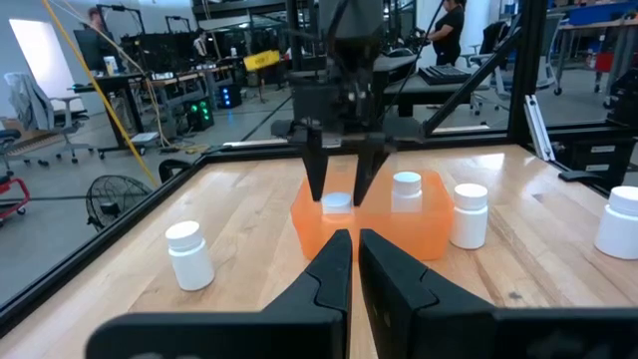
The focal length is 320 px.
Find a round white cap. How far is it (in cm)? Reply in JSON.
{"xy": [471, 193], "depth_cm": 36.7}
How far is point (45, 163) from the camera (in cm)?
378.7
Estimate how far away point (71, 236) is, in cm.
222.8
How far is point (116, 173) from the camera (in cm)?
335.7
